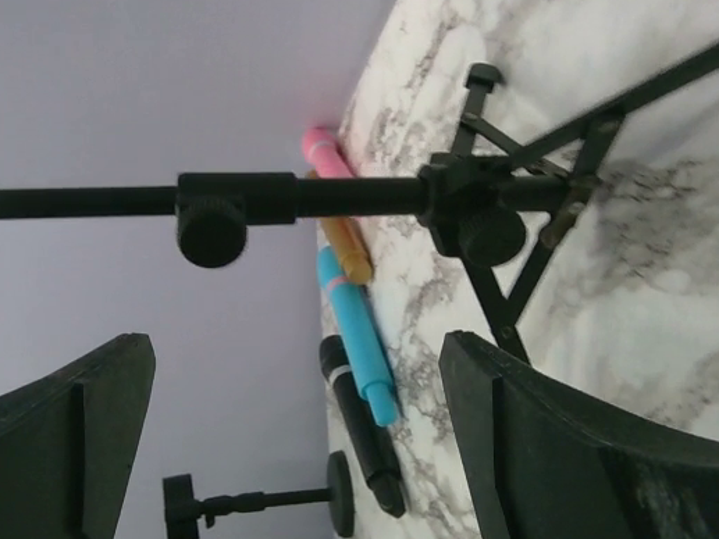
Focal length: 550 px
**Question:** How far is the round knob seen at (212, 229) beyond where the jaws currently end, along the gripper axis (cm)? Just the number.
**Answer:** 3.4

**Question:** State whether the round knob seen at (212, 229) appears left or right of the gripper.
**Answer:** left

